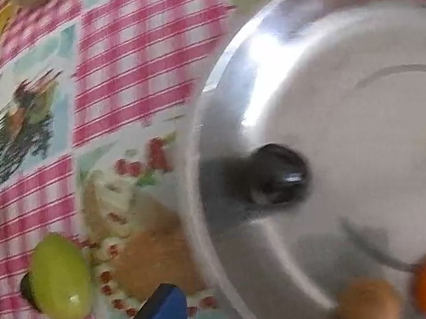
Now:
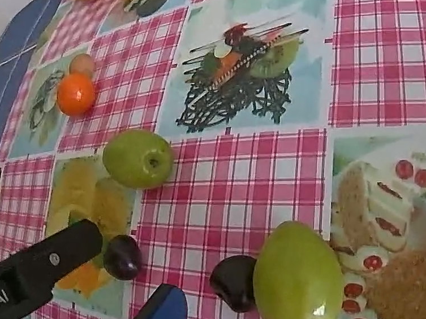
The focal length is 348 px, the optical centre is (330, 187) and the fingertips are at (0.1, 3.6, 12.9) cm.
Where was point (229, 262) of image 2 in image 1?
[25, 278]
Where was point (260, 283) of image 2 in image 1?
[36, 289]
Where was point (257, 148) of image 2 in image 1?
[36, 182]
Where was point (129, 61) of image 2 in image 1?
out of view
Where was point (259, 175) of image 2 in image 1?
[40, 203]
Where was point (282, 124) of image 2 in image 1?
[48, 157]
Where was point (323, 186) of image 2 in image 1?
[75, 198]
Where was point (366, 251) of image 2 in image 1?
[107, 242]
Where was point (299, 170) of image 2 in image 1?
[60, 190]
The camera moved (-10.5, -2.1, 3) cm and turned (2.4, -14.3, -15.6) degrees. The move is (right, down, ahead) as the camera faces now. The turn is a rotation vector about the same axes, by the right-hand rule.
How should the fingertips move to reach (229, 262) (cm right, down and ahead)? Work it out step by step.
In image 1: (25, 278)
Lens distortion: too large to triangulate
Depth ≈ 15.8 cm
Right of the camera ≈ -4.8 cm
Down from the camera ≈ 3.6 cm
From the fingertips = (right, down, depth) − fingertips = (-4.8, 3.6, 15.8) − (0.1, 3.6, 12.9) = (-4.9, 0.0, 2.9) cm
Between the fingers? no
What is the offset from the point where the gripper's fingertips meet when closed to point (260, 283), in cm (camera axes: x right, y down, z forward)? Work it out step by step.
In image 1: (36, 289)
Lens distortion: too large to triangulate
Depth ≈ 13.9 cm
Right of the camera ≈ -2.9 cm
Down from the camera ≈ 4.0 cm
From the fingertips = (right, down, depth) − fingertips = (-2.9, 4.0, 13.9) − (0.1, 3.6, 12.9) = (-3.0, 0.4, 1.0) cm
Between the fingers? maybe
